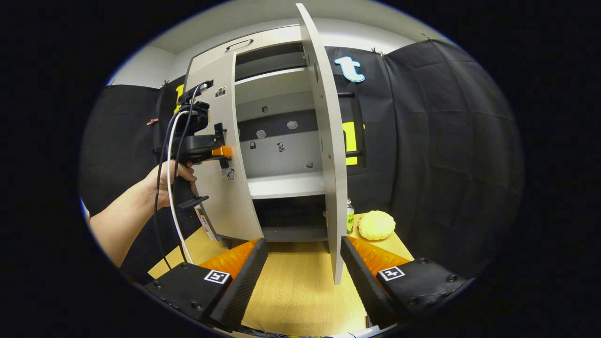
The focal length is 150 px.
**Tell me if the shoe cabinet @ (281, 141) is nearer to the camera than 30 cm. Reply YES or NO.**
NO

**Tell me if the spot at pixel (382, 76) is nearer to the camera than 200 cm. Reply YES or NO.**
YES

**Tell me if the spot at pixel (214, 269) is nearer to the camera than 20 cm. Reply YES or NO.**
YES

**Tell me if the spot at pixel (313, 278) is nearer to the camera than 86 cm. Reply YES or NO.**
YES

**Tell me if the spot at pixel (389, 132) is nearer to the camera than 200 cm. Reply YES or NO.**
YES

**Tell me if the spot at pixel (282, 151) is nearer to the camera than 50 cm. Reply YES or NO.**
NO

